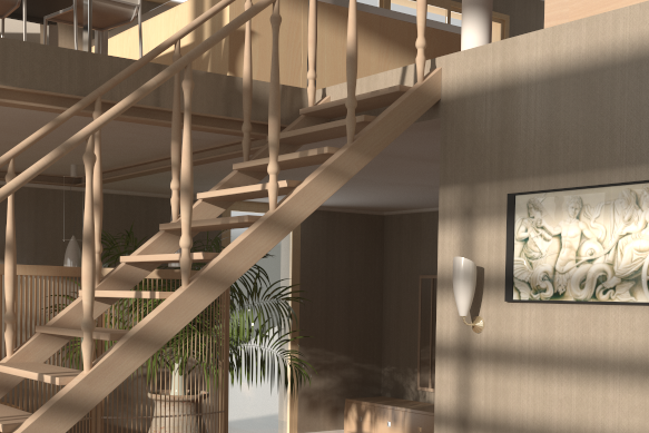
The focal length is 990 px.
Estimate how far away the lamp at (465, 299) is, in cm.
459.3
